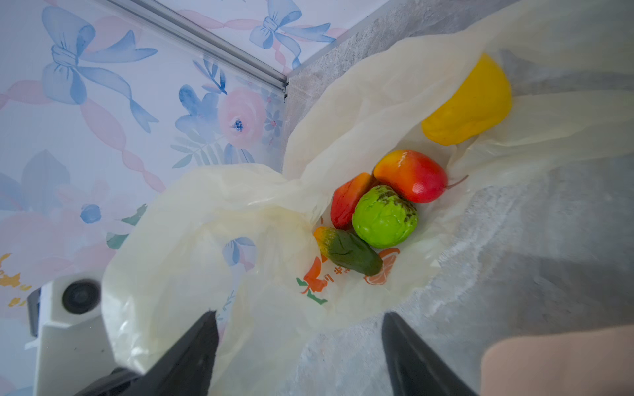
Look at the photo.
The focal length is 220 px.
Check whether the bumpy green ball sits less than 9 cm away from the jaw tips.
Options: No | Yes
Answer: No
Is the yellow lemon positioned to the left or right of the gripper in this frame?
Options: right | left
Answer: right
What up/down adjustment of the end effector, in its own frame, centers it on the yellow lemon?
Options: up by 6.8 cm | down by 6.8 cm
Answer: up by 6.8 cm
